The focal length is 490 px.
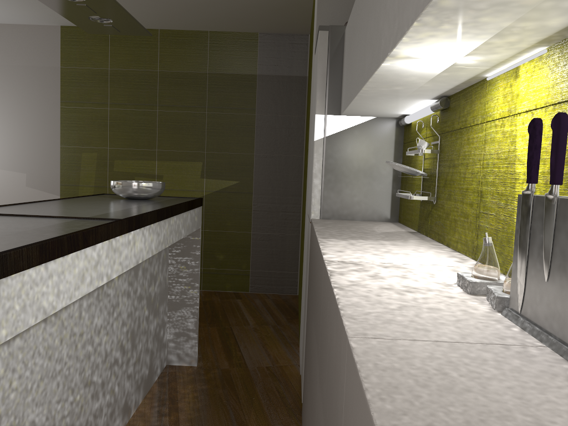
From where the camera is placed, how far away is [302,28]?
4.88 m

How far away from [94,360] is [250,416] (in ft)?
3.22

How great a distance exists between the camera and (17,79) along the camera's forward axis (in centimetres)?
522

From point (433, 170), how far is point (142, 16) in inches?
149

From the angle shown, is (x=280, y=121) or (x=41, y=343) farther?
(x=280, y=121)

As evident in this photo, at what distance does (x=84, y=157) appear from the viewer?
5.27 meters

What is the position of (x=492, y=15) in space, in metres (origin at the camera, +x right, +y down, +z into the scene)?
(0.38, -0.36, 0.91)

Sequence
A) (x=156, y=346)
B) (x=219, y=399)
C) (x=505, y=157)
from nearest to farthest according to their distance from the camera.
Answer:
(x=505, y=157), (x=219, y=399), (x=156, y=346)

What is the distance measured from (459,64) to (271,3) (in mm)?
3258

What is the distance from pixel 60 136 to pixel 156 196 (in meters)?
2.97

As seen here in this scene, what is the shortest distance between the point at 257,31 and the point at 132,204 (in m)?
3.18

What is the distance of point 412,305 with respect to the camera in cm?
94

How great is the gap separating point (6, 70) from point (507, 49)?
215 inches

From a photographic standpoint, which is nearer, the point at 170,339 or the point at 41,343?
the point at 41,343

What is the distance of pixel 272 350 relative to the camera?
366 cm

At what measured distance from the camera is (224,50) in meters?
5.14

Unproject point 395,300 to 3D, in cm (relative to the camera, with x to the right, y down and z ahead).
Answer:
(22, 17, 97)

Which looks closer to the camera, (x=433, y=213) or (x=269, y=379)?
(x=433, y=213)

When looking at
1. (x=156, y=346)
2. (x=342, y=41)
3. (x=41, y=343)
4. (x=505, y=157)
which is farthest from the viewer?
(x=156, y=346)

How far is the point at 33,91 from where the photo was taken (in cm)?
522

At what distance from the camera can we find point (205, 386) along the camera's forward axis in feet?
9.85

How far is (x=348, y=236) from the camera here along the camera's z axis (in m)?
1.93

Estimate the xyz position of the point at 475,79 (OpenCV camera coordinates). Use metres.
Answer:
(0.58, -0.40, 1.48)
